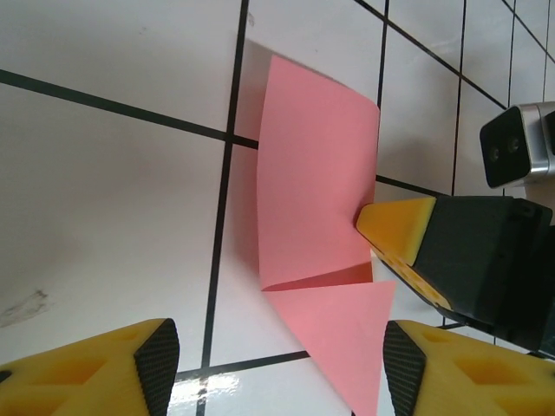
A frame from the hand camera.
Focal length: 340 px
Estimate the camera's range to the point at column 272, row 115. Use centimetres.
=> Roughly 16.1cm.
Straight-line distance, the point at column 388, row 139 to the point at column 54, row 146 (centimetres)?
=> They're about 18.1cm apart.
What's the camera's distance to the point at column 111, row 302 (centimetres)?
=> Its depth is about 12.1cm.
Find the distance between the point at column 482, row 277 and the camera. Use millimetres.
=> 153mm or so.
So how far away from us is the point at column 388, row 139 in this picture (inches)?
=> It's 8.6in away.
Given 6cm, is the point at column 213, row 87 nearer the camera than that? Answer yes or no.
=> No.
